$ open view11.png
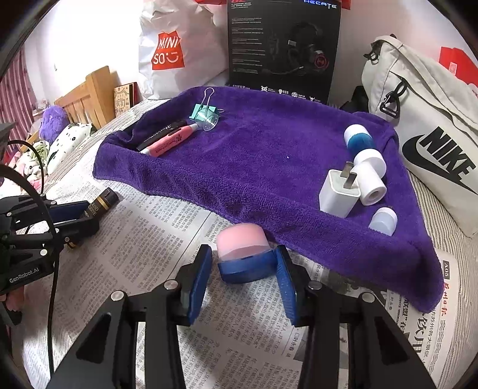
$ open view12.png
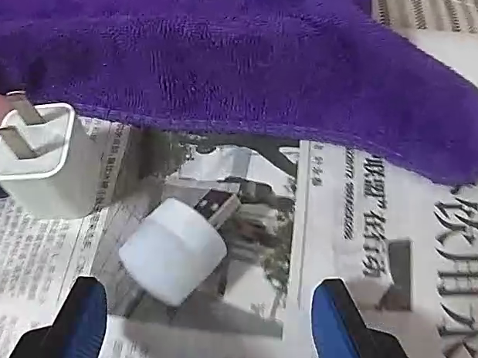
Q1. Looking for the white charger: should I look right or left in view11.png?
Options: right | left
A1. right

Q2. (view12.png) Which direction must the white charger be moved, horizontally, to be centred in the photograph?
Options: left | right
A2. right

